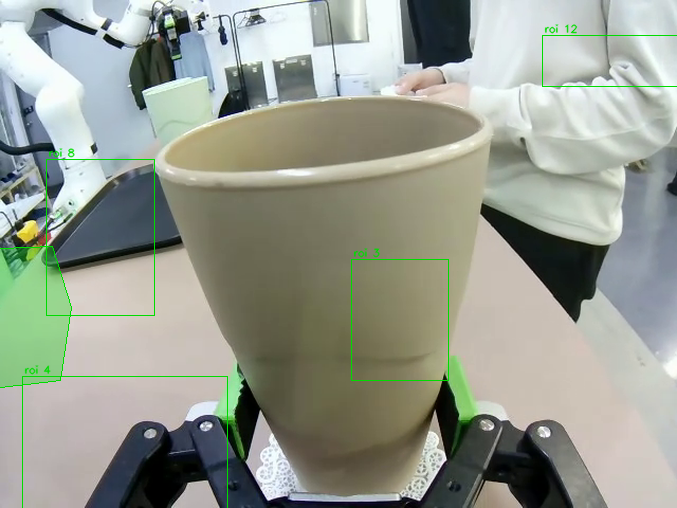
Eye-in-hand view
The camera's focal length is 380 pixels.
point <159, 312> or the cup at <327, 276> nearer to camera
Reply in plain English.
That would be the cup at <327, 276>.
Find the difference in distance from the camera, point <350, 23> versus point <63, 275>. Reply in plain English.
3225 mm, approximately.
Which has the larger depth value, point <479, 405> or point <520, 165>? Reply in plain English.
Looks like point <520, 165>.
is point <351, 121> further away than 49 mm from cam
Yes
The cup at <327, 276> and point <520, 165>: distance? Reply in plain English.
About 499 mm apart.
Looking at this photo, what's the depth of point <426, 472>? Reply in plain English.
169 mm.
